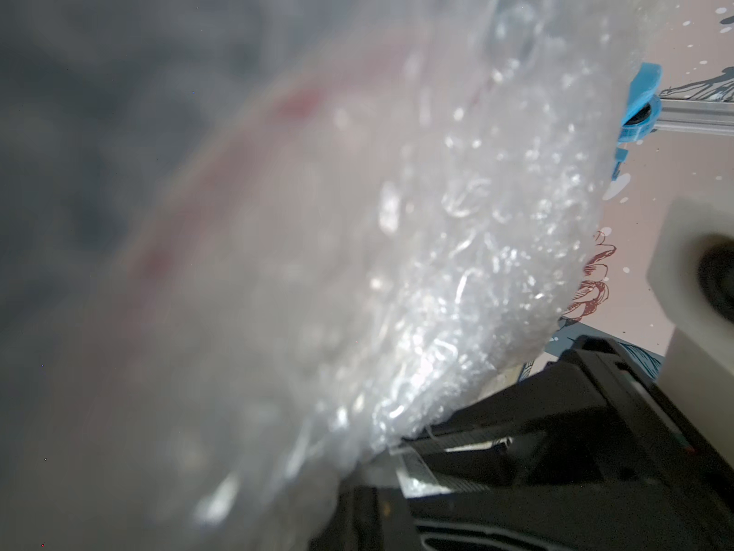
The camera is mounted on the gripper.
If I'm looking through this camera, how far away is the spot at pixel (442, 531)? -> 0.090 m
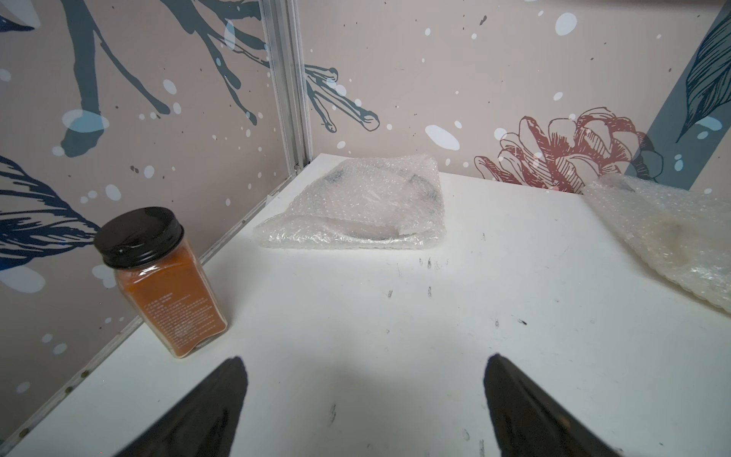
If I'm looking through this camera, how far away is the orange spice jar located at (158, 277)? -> 0.164 m
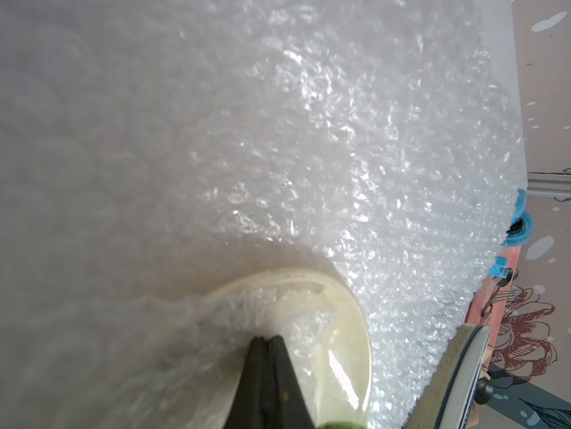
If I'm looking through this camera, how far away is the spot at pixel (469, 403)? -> 0.237 m
